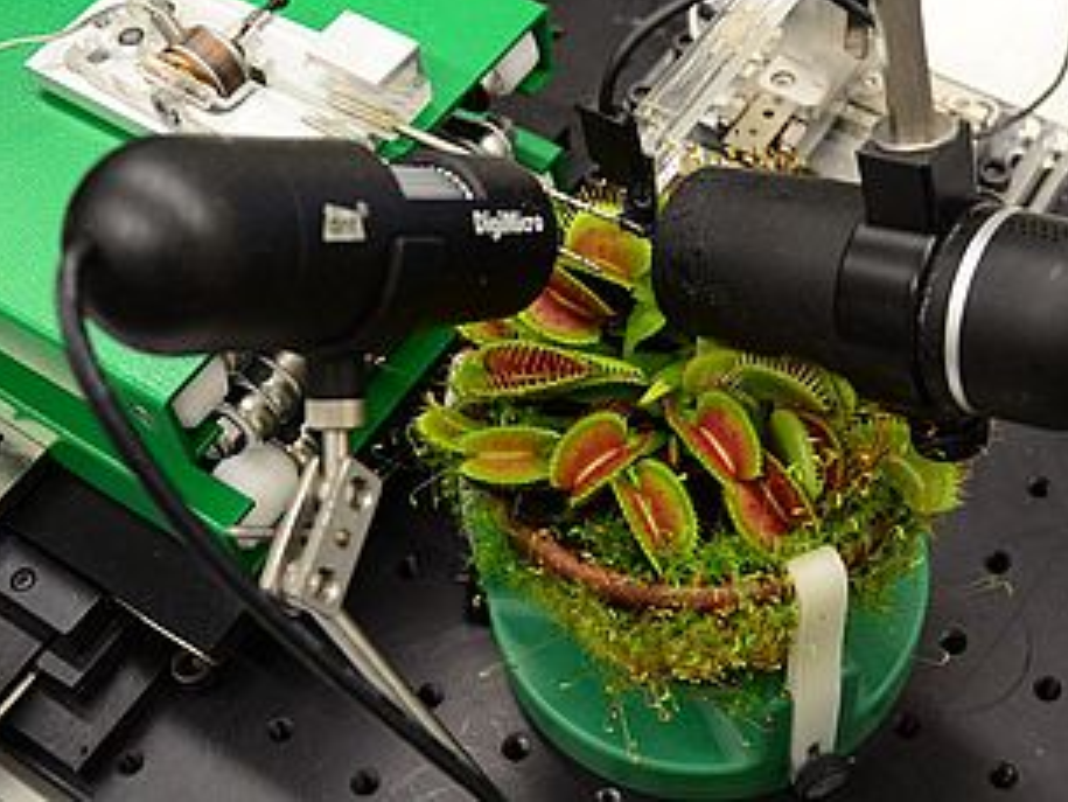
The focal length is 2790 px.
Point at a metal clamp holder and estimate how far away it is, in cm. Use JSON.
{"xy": [337, 544], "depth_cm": 64.0}
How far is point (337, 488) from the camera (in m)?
0.640
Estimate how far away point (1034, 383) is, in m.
0.620
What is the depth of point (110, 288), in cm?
59.0
